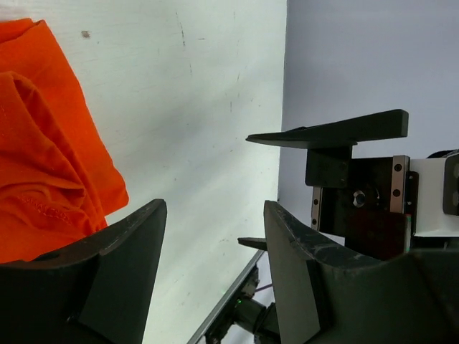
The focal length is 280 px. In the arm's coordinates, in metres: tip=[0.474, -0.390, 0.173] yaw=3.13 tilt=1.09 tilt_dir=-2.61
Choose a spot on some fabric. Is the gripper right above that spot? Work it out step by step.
Fabric: at (61, 183)
Spot straight below the gripper: (81, 164)
Error right in the image ≈ -0.028 m
Error up in the image ≈ 0.003 m
Image right, in the arm's axes = (cos(yaw), sin(yaw)) = (cos(3.13), sin(3.13)) = (-1.000, 0.012)
Image up, in the arm's axes = (-sin(yaw), cos(yaw)) = (-0.012, -1.000)
Move = error right * image right + error up * image up = -0.028 * (-1.000, 0.012) + 0.003 * (-0.012, -1.000) = (0.028, -0.003) m
New position = tip + move = (0.474, -0.390) + (0.028, -0.003) = (0.502, -0.393) m
Length of the move = sqrt(0.028^2 + (-0.003)^2) = 0.028 m
Lined up (within 0.02 m)? 0.028 >= 0.02, so no
